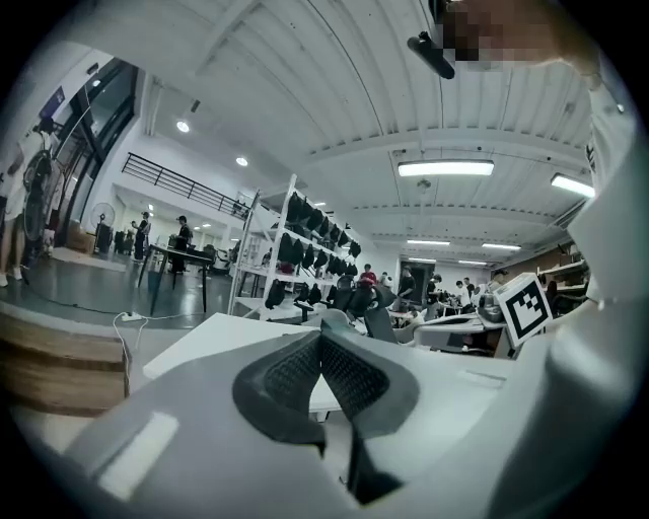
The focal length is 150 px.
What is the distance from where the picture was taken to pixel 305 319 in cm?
153.7

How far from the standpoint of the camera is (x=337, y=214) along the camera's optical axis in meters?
3.542

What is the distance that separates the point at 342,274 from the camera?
2343 millimetres

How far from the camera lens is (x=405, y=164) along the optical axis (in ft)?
5.206

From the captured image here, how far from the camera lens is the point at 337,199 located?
131.72 inches

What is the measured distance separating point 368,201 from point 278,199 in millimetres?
2427

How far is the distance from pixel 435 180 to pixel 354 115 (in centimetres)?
176.0

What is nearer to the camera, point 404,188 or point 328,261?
point 328,261

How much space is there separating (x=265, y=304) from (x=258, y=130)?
212.1 centimetres

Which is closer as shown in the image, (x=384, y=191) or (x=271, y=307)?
(x=271, y=307)

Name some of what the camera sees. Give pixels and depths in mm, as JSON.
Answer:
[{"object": "table", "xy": [218, 339], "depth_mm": 507}]

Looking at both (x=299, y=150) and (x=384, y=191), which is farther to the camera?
(x=384, y=191)

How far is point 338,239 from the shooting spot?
217.4 centimetres

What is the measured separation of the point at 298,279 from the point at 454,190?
308.8 centimetres

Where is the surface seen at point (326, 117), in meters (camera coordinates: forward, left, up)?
(1.465, -0.055, 1.678)

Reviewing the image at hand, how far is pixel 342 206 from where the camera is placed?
141.37 inches

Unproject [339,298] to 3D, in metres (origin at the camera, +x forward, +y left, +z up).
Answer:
(1.527, -0.182, -0.442)

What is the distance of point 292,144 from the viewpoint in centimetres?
199.5
